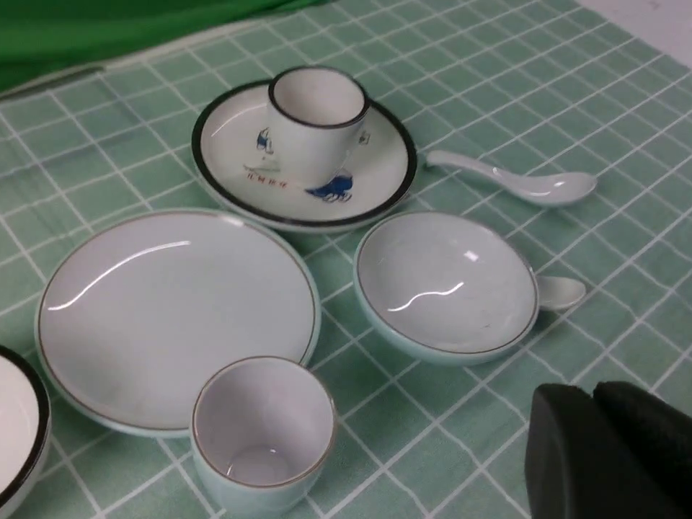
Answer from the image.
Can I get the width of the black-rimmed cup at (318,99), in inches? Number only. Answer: 2.7
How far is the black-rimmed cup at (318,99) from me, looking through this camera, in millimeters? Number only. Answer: 509
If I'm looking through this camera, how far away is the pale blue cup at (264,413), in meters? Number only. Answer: 0.376
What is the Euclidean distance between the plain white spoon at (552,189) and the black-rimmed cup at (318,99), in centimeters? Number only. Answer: 21.7
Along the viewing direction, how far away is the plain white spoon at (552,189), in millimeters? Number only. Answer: 563
